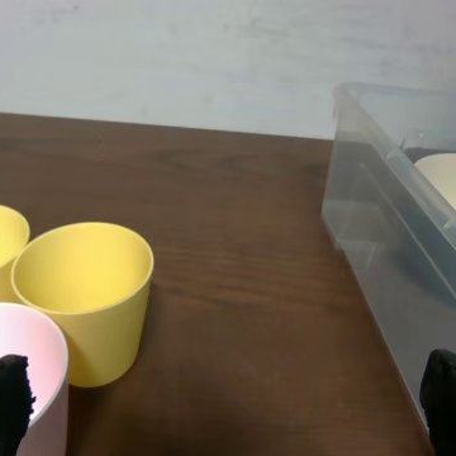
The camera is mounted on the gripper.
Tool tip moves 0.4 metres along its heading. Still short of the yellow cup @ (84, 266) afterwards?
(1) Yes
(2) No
(2) No
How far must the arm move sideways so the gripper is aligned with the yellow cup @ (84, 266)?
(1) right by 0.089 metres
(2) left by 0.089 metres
(2) left by 0.089 metres
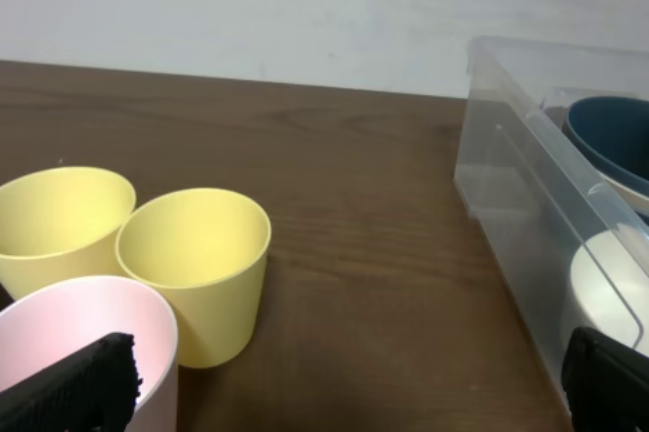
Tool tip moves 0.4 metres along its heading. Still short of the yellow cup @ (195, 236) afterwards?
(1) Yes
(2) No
(2) No
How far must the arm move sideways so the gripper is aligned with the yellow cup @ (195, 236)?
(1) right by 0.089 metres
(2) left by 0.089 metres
(2) left by 0.089 metres
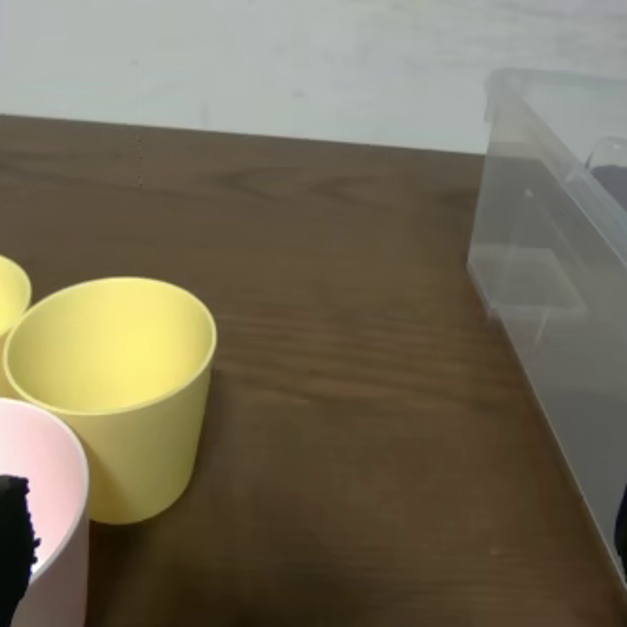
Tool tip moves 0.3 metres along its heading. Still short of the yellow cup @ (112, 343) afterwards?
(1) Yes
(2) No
(2) No
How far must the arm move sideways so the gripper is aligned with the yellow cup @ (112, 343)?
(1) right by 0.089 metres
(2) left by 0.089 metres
(2) left by 0.089 metres
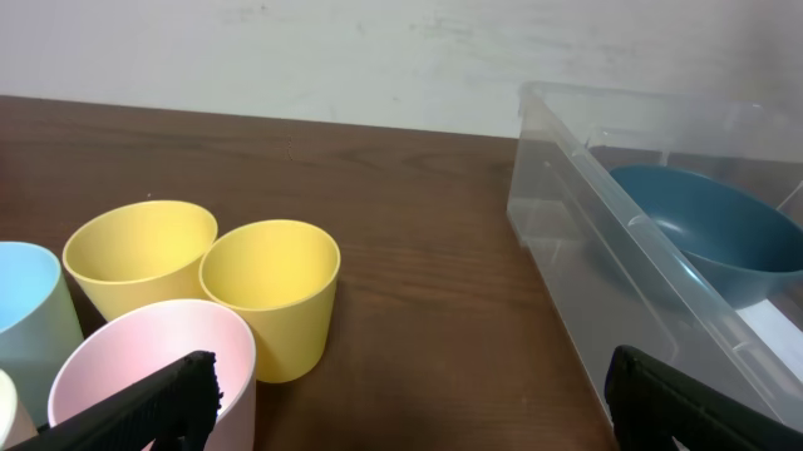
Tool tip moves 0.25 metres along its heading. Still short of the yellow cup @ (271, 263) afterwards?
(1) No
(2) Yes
(1) No
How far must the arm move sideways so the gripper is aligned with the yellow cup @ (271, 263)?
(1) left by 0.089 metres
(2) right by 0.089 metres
(1) left by 0.089 metres
